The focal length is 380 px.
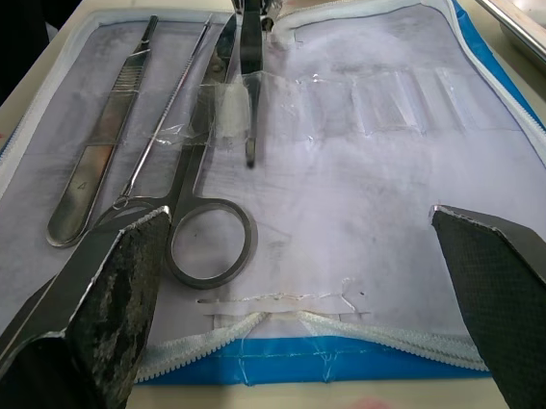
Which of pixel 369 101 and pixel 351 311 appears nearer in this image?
pixel 351 311

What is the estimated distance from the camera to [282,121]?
124 mm

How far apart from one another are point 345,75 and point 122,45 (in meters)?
0.096

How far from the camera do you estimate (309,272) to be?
3.58 inches

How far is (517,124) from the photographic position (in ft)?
0.388

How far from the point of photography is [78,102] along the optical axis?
13.4 centimetres

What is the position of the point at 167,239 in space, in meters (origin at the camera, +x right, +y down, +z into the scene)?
(-0.027, 0.009, 0.097)

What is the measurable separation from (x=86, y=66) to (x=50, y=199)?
7.0 cm

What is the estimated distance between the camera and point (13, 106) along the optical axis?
0.144 meters

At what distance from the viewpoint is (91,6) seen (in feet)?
0.675

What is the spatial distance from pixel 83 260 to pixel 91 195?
1.95 inches

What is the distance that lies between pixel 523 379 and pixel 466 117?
8.3 cm

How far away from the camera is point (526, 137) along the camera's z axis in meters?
0.114

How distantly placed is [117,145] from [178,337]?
0.223 feet

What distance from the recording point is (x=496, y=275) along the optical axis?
7.2 centimetres

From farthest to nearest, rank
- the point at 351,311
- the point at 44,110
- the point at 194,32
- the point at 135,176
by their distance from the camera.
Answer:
1. the point at 194,32
2. the point at 44,110
3. the point at 135,176
4. the point at 351,311

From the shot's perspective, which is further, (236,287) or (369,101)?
(369,101)

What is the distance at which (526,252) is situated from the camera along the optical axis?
0.218 feet

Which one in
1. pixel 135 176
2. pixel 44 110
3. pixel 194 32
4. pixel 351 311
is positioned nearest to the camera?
pixel 351 311

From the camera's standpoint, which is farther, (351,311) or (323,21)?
(323,21)

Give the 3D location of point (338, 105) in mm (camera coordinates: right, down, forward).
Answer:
(22, -34, 128)

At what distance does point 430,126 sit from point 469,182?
0.93 inches

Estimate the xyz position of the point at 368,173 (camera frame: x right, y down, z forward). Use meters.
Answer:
(0.027, -0.009, 0.109)
